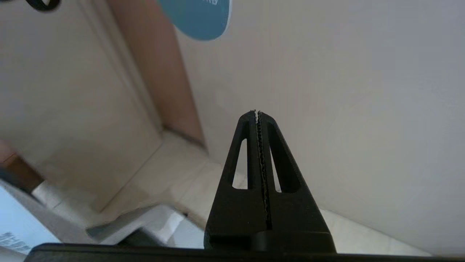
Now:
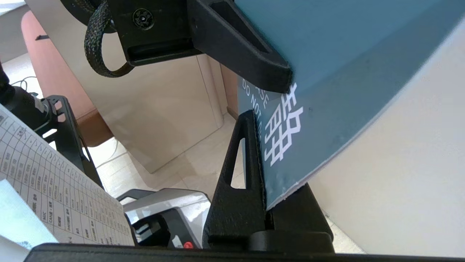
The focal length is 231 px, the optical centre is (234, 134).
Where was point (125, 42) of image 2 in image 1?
moved
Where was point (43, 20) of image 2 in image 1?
out of view
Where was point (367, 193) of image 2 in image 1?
[302, 145]
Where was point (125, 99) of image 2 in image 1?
[51, 133]
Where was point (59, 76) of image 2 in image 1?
out of view
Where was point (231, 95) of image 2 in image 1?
[163, 108]
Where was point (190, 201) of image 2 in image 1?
[154, 216]
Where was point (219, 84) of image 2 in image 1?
[148, 101]
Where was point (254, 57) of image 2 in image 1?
moved
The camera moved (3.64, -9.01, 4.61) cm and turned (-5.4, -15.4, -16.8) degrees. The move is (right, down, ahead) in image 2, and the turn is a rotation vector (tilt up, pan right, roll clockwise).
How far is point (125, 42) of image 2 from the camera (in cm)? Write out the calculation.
Match in image 1: it moved, so can't triangulate
Depth by eye ≈ 10.8 cm
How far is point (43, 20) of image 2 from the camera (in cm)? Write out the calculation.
Match in image 1: out of view, so can't triangulate
Depth by eye ≈ 50.8 cm
